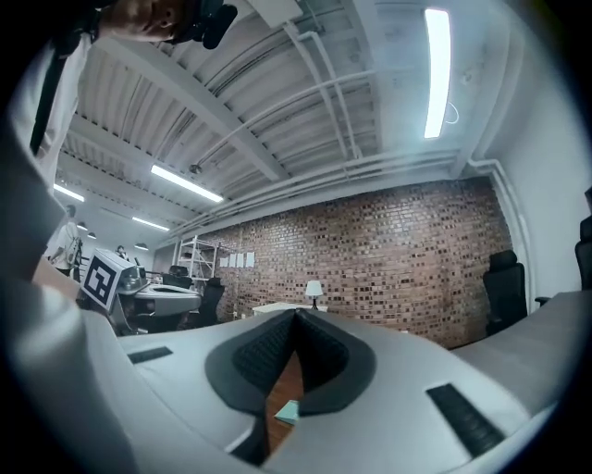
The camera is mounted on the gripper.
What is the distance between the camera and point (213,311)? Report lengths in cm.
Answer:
I'd estimate 185.2 centimeters.
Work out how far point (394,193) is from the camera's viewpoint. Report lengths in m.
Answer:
Looks like 1.699 meters.
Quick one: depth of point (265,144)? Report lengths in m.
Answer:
Roughly 1.741 meters.
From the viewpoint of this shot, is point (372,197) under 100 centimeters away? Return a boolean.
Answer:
False
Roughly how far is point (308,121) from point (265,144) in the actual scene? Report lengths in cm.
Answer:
I'd say 68.2 centimeters.
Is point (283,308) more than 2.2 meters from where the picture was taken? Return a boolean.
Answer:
False
